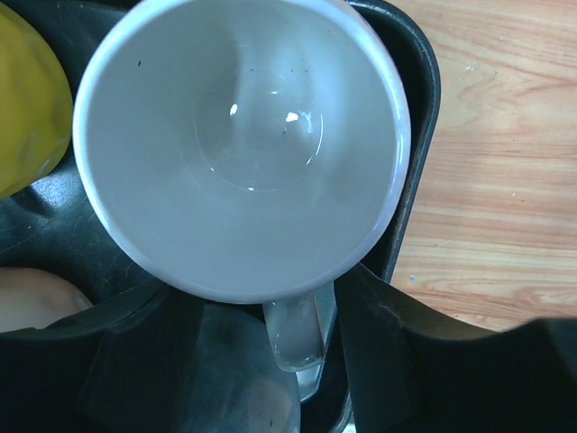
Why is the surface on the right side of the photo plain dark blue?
It isn't dark blue; it is light brown with a wood-grain pattern.

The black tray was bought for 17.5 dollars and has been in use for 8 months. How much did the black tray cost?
The black tray cost 17.5 dollars.

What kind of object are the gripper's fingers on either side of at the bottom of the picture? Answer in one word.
Cup

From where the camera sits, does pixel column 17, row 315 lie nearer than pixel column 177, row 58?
no

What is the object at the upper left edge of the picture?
A yellow cup, partly in view

